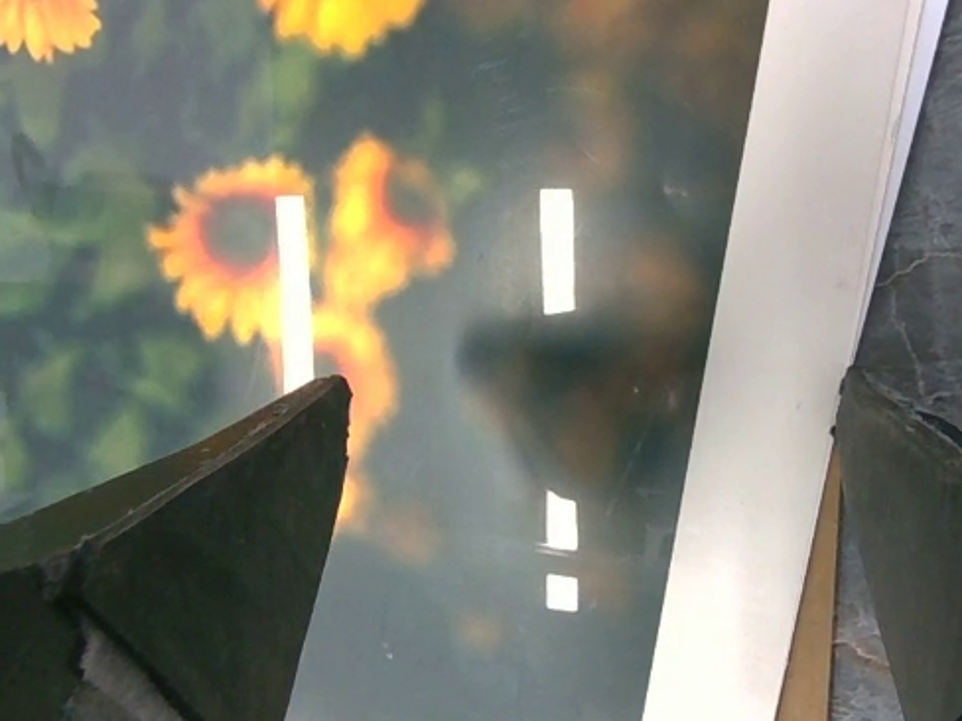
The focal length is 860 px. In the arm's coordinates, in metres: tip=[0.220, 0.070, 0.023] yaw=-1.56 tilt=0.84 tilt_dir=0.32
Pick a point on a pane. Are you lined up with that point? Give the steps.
Pane: pixel (286, 87)
Spot straight below the gripper: (618, 377)
Gap right in the image ≈ -0.073 m
Gap up in the image ≈ 0.058 m
Image right, in the arm's axes = (cos(yaw), sin(yaw)) = (cos(-1.56), sin(-1.56)) = (0.011, -1.000)
Image up, in the arm's axes = (-sin(yaw), cos(yaw)) = (1.000, 0.011)
Move = gap right × image right + gap up × image up = -0.073 × (0.011, -1.000) + 0.058 × (1.000, 0.011) = (0.057, 0.074) m
New position = tip + move = (0.220, 0.070) + (0.057, 0.074) = (0.277, 0.144) m
Distance to move = √(0.057² + 0.074²) = 0.093 m
Lined up (within 0.02 m)? 0.093 ≥ 0.02, so no
